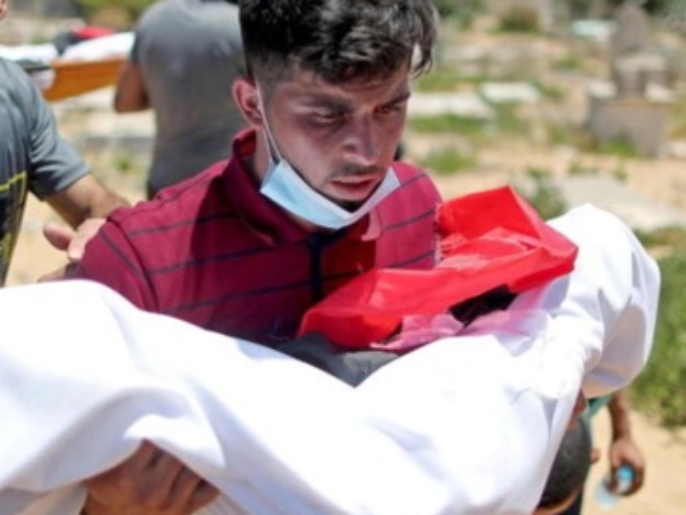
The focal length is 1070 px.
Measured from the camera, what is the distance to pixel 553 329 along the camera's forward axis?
1505 millimetres

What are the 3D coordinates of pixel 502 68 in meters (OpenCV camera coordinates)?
(3.29, -3.89, 21.96)

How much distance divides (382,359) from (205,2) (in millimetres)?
2663

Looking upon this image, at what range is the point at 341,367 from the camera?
1.35m

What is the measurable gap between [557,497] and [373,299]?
114cm

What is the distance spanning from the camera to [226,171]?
1565 mm

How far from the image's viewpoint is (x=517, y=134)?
1369 cm

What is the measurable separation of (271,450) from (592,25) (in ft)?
113

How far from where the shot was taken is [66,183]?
2420 mm

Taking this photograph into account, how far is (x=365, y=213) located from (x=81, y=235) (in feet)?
1.82

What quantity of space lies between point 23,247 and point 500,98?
1114 cm

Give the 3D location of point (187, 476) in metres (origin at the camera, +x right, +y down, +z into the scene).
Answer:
(-0.17, 0.24, 1.20)

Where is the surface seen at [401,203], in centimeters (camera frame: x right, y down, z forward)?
(9, -8, 168)

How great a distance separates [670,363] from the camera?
529cm

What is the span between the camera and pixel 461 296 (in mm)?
1418

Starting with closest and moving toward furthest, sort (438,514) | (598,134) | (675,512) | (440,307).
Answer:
(438,514), (440,307), (675,512), (598,134)

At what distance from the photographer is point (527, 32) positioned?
33.8 metres

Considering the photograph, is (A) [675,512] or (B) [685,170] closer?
(A) [675,512]

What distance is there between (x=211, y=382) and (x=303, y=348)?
8.8 inches

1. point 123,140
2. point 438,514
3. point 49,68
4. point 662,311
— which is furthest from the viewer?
point 123,140

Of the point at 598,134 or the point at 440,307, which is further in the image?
the point at 598,134

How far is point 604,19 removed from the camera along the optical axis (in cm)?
3919

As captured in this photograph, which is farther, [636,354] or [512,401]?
[636,354]
